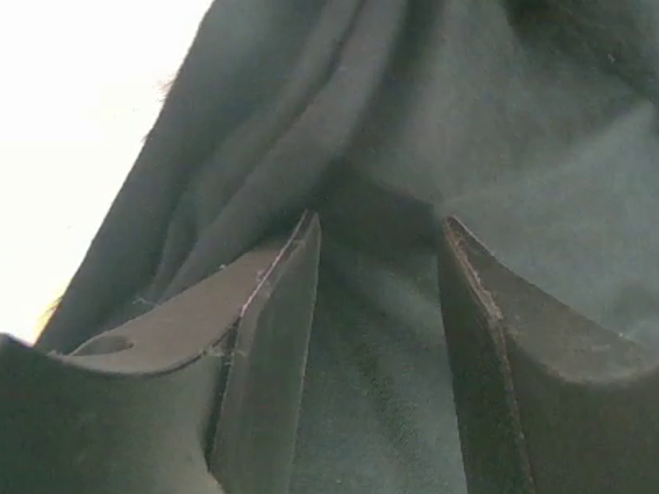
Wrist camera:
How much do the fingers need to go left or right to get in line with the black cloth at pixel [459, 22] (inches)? right: 0.8
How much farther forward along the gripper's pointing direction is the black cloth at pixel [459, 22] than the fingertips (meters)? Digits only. 0.040
